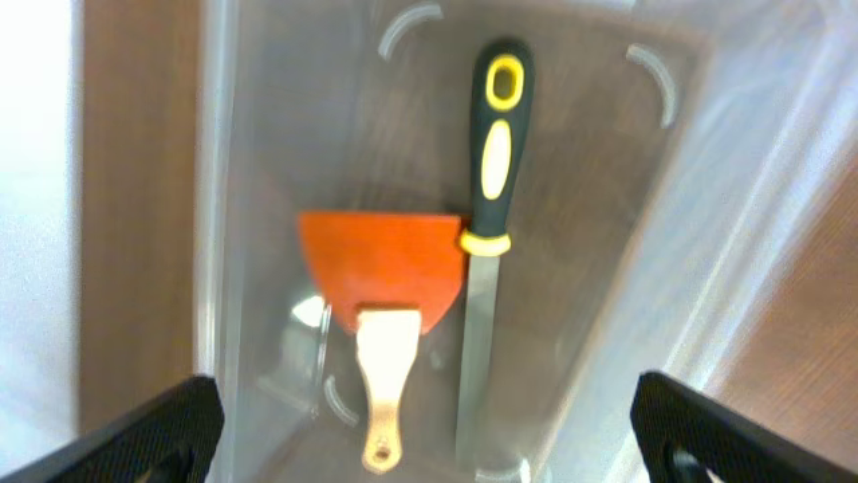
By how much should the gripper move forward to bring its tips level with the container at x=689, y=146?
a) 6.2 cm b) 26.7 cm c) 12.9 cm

c)

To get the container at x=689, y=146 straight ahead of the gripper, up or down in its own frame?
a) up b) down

a)

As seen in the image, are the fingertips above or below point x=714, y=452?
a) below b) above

b)

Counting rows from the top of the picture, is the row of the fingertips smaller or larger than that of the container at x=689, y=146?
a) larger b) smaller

a)

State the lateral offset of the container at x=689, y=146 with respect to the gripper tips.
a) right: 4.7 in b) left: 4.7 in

a)

